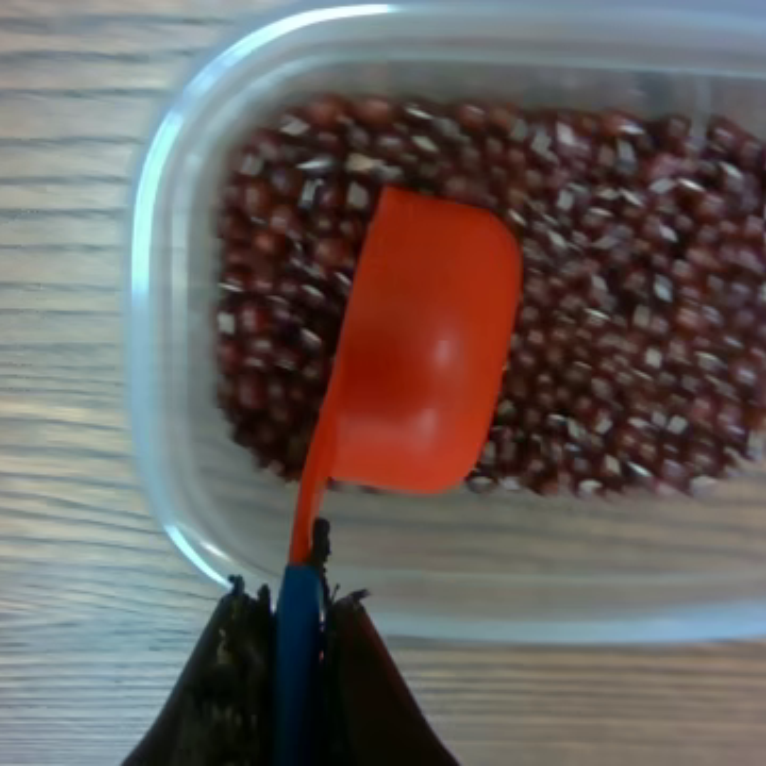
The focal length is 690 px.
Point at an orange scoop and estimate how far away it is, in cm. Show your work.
Position in the image: (415, 343)
Opposite edges: (335, 372), (492, 413)
Size in pixels = √((492 − 335)² + (413 − 372)²) = 162 px
Physical size ≈ 3.6 cm
Depth = focal length × physical size ÷ size in pixels = 690 × 3.6 ÷ 162 = 15.3 cm
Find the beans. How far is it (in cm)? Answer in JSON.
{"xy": [639, 320], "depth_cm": 16.8}
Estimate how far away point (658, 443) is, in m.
0.17
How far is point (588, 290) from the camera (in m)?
0.17
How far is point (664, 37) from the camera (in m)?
0.17
